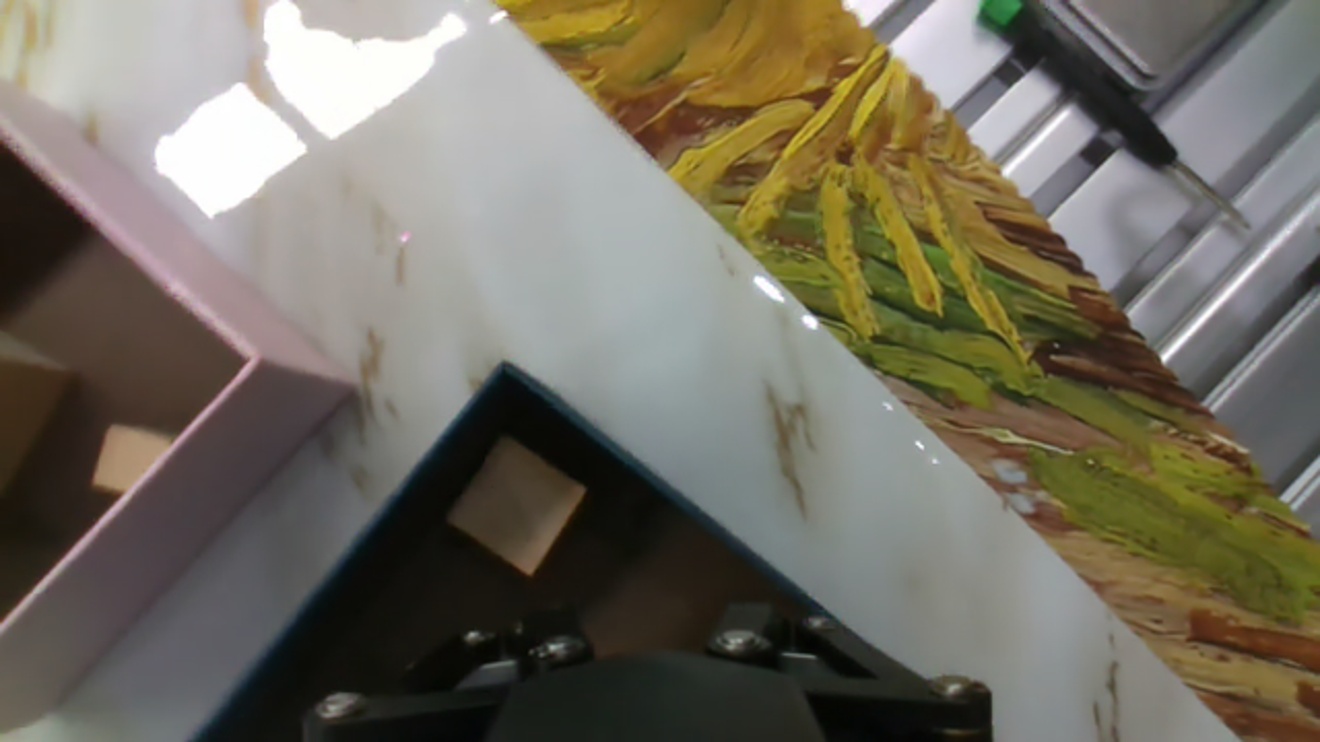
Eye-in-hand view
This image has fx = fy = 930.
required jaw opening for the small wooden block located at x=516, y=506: 3 centimeters.
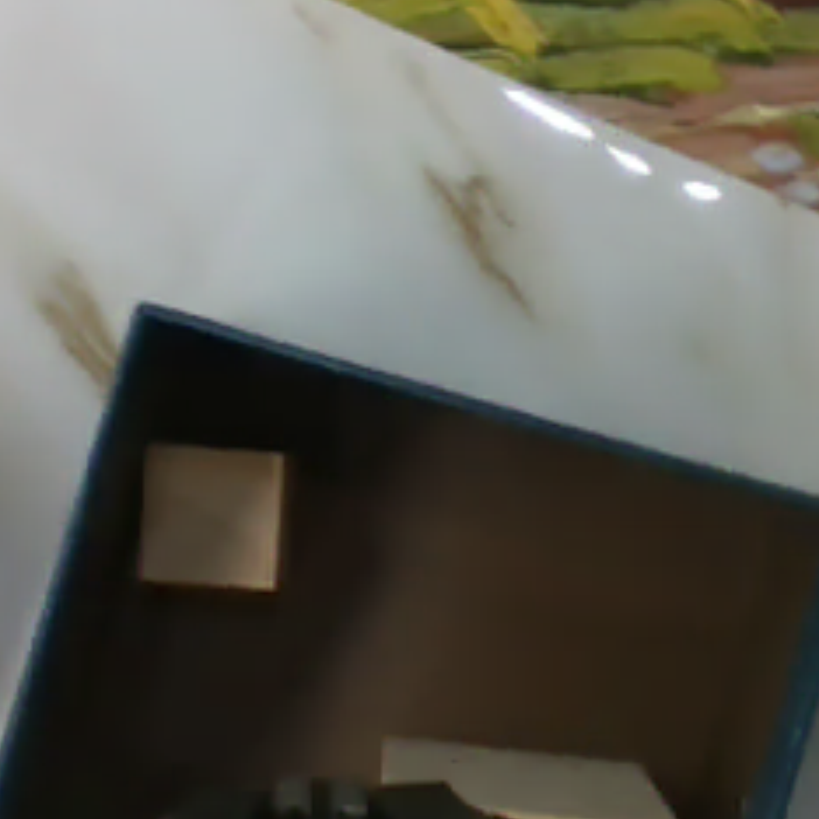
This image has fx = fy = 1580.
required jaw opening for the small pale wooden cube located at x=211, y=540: 3 centimeters.
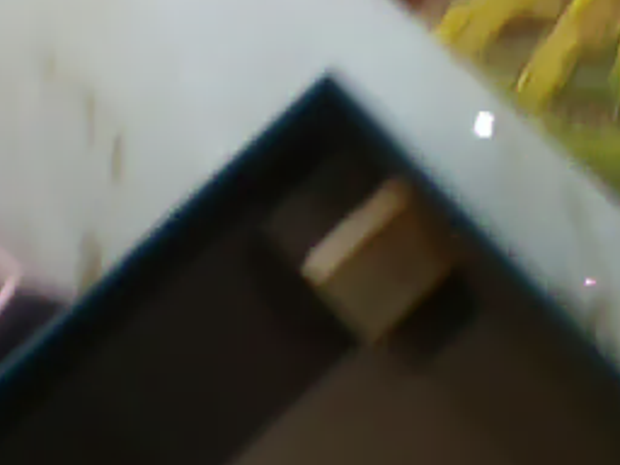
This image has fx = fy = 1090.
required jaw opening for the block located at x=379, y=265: 3 centimeters.
